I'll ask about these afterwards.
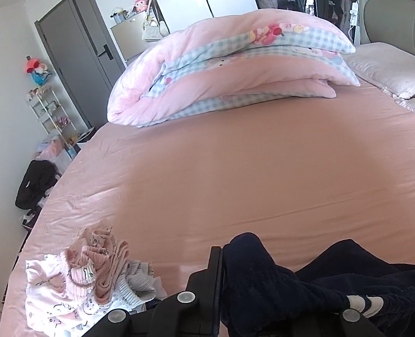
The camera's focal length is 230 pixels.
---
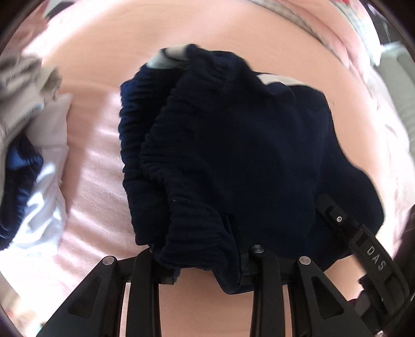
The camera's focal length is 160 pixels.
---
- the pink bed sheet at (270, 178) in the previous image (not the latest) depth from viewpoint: 47.0 cm.
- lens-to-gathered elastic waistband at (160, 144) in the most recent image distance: 8.7 cm.
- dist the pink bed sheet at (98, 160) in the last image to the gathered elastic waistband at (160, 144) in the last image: 6.3 cm.
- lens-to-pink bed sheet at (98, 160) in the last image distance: 10.6 cm.
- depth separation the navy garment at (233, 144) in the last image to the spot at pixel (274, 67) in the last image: 5.8 cm.
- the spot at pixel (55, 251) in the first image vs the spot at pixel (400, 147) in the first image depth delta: 15.0 cm.
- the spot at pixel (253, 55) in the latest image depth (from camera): 16.5 cm.
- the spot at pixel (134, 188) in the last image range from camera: 8.3 cm.
